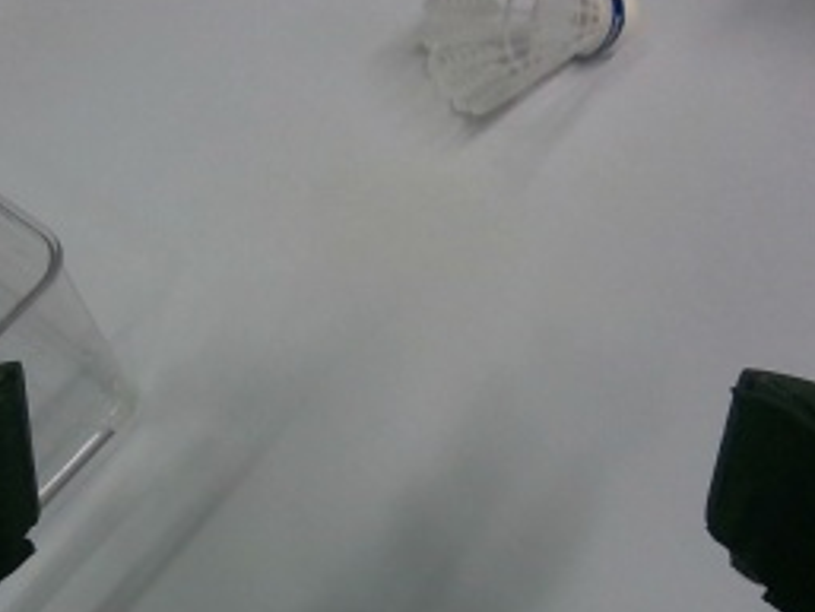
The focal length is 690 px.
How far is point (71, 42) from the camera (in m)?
0.291
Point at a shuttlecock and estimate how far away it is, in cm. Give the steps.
Position in the image: (515, 33)
Edge pixels: (426, 52), (610, 52)
Apparent size = 610 - 426 = 184 px
Real size ~ 7.4 cm
Distance = focal length * real size / apparent size = 690 * 7.4 / 184 = 27.8 cm
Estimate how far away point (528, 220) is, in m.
0.245
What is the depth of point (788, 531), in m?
0.077
